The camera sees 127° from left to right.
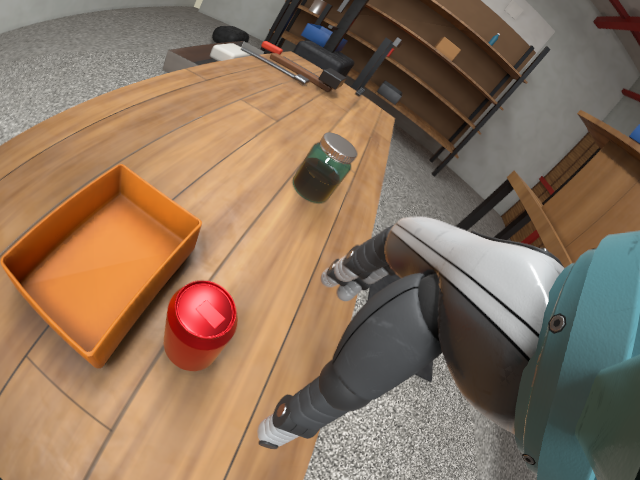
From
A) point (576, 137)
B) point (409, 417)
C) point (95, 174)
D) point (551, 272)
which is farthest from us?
point (576, 137)

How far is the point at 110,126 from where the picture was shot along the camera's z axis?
1.405 ft

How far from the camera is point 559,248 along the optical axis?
4.244 feet

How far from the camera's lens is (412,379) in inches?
59.96

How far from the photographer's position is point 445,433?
136.9 centimetres

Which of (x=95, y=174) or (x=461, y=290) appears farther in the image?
(x=95, y=174)

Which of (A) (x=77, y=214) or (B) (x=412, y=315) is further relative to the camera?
(A) (x=77, y=214)

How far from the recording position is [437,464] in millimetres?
1204

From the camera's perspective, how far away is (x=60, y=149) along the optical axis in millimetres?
338

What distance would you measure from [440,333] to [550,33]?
229.07 inches

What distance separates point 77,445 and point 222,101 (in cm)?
77.1

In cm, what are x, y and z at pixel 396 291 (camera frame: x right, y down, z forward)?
(2.3, 1.6, 8.5)

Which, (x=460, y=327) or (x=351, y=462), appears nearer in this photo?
(x=460, y=327)

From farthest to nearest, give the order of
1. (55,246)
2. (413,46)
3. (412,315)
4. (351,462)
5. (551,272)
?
(413,46) → (351,462) → (55,246) → (412,315) → (551,272)

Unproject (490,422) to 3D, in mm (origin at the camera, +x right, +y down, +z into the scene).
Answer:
(1278, 1368, 1591)

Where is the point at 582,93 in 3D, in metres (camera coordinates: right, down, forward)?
(4.713, -2.630, 3.148)

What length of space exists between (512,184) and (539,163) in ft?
11.59

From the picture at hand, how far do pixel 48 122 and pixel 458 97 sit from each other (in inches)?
184.09

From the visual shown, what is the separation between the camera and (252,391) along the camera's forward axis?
0.31m

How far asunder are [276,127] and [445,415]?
182.3 cm

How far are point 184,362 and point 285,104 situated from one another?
816 mm

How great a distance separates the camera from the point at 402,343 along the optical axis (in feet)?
0.26

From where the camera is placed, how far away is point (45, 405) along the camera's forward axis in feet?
0.54
